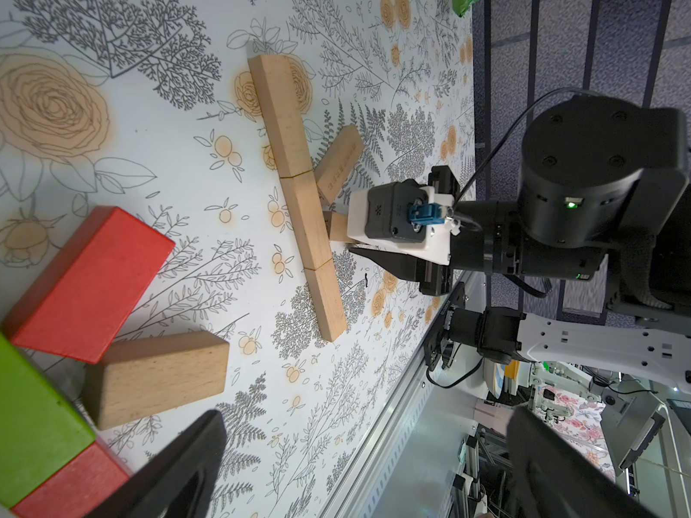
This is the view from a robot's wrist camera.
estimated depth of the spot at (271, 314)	23.9 centimetres
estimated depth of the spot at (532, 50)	54.9 centimetres
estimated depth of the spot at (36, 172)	13.3 centimetres
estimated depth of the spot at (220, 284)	20.3 centimetres
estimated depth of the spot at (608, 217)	15.4 centimetres
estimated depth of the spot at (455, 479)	76.3 centimetres
